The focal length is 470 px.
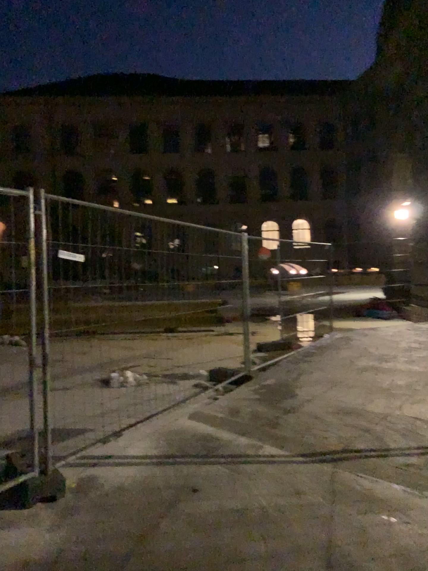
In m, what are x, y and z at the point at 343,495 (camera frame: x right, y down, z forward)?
(0.83, 1.37, 3.02)

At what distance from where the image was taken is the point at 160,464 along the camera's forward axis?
11.6ft

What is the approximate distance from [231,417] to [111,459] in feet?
4.49

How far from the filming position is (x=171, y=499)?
9.83ft

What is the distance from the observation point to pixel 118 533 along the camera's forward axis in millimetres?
2615

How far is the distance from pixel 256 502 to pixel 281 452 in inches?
32.5

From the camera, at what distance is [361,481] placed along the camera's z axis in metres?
3.20

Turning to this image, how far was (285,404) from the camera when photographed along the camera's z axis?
488cm

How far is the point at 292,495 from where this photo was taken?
3033 millimetres

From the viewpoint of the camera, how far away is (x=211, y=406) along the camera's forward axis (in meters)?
4.83

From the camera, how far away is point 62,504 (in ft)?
9.61

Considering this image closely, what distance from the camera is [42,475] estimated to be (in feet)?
9.82

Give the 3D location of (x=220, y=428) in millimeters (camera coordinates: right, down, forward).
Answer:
(69, 1348, 4301)

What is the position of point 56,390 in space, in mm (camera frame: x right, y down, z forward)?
(-1048, 739, 3164)
